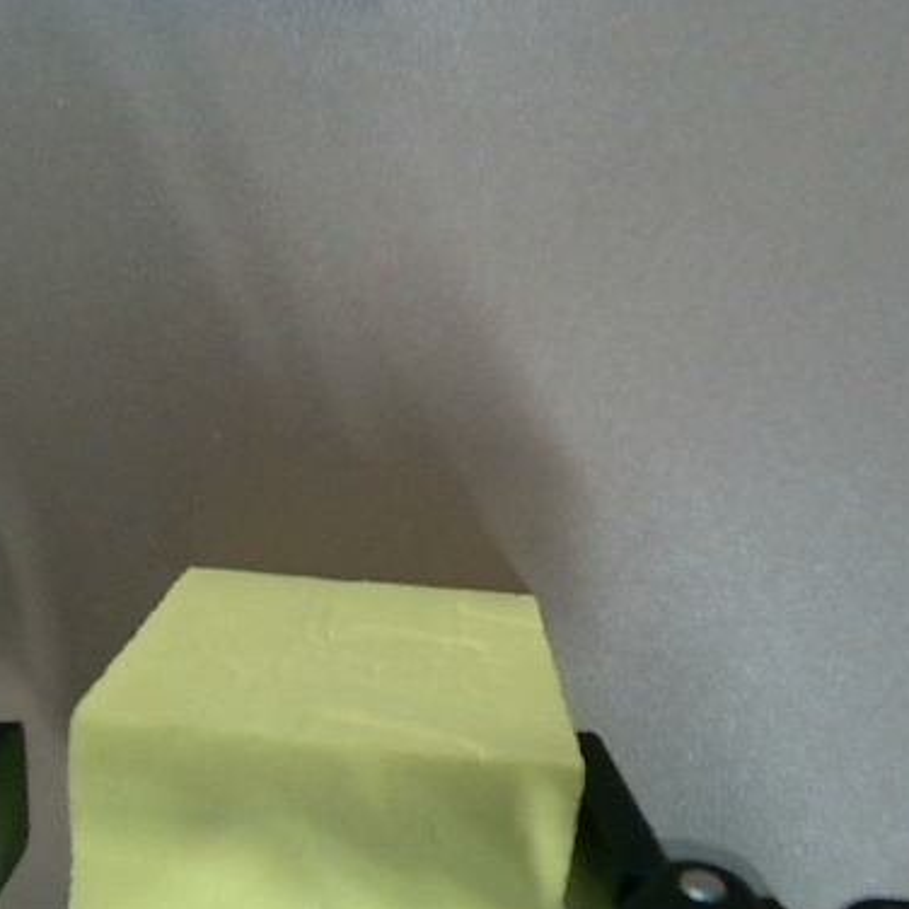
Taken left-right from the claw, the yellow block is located 0.8 cm right.
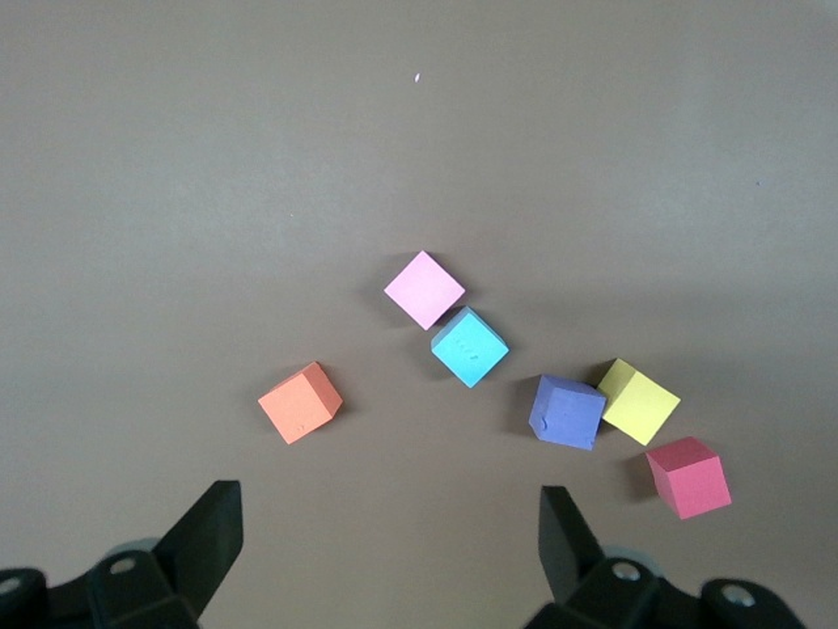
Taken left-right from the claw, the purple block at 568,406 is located 16.8 cm right.
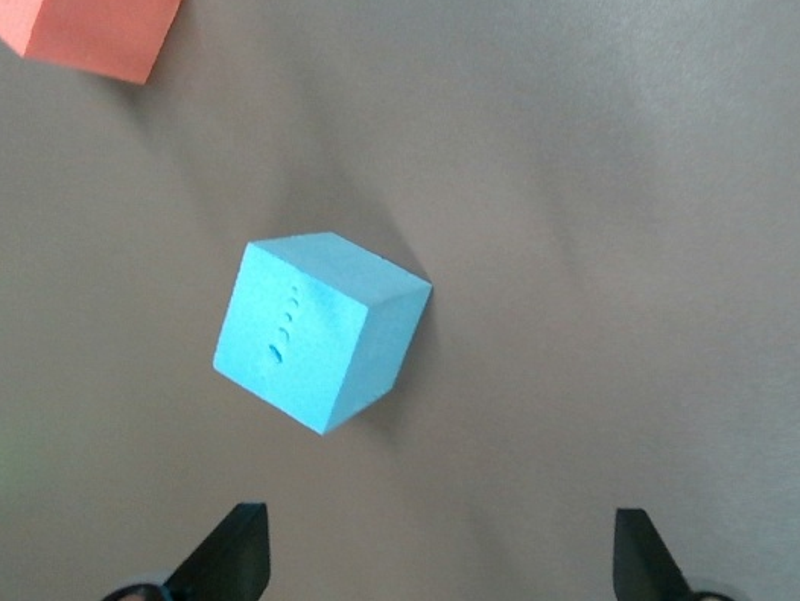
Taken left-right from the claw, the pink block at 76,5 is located 16.2 cm left.
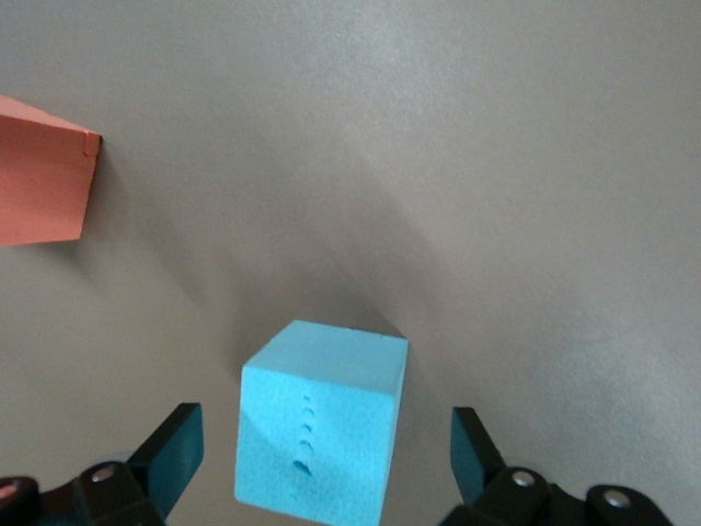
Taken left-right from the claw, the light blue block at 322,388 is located 0.1 cm left.
